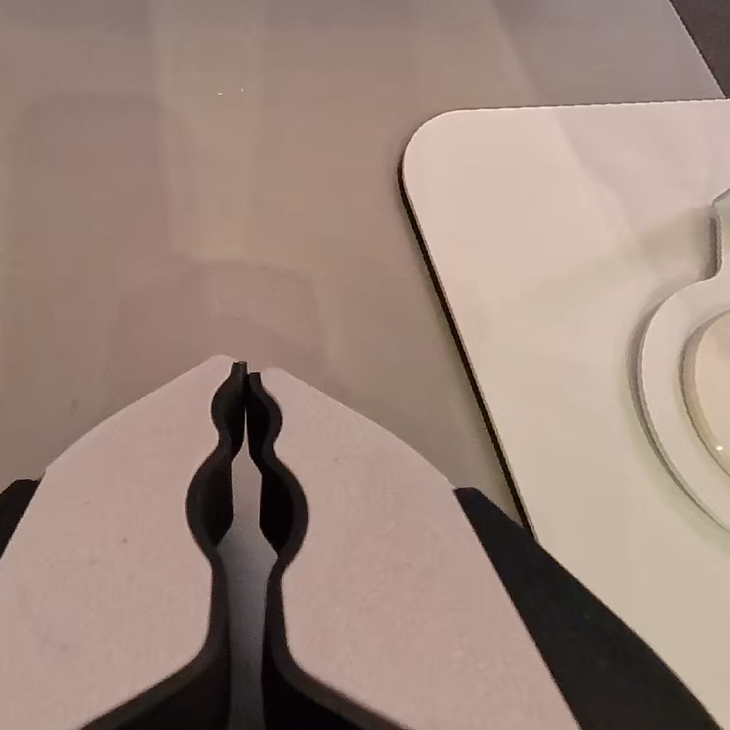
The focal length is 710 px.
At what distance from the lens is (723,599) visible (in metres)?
0.19

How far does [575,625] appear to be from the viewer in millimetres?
80

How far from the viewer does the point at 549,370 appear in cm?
20.3

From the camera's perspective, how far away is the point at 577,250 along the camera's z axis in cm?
22.7

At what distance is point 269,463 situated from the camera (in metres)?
0.10

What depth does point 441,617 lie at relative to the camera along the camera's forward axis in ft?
0.26

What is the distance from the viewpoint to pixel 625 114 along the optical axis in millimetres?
262

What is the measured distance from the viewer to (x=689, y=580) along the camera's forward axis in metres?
0.19

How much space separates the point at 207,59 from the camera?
216 millimetres
